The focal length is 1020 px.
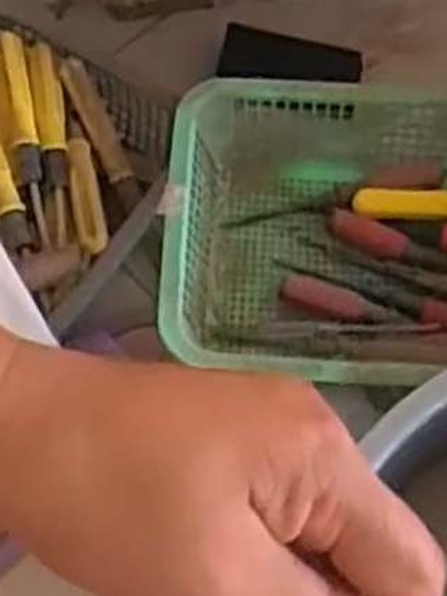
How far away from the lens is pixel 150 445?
0.724ft

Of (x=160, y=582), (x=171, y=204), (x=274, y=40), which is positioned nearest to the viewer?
(x=160, y=582)

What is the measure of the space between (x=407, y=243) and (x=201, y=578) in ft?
1.755

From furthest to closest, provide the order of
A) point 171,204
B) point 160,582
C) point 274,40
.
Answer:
point 274,40 > point 171,204 > point 160,582

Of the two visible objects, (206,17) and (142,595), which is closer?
(142,595)

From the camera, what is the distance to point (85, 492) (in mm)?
221

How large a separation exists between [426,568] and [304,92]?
20.42 inches

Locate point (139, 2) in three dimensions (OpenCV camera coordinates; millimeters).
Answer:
(-67, -240, 839)

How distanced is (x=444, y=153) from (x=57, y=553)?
1.959 ft

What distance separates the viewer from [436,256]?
71.6 cm

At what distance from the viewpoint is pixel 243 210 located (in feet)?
2.518

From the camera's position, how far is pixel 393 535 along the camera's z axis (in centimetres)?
23.8

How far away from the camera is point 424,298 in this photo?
708 mm

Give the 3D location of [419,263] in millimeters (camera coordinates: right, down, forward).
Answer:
(140, -25, 718)

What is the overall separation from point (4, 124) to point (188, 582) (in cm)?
56.7

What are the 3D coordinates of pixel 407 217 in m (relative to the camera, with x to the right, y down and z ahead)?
(0.134, -0.059, 0.733)

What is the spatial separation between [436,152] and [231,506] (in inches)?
23.13

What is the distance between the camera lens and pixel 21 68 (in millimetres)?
748

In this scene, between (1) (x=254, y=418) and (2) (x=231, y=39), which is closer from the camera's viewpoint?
(1) (x=254, y=418)

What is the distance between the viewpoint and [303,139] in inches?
30.89

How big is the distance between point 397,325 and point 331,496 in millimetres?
474

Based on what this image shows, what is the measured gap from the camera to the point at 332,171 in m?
0.772
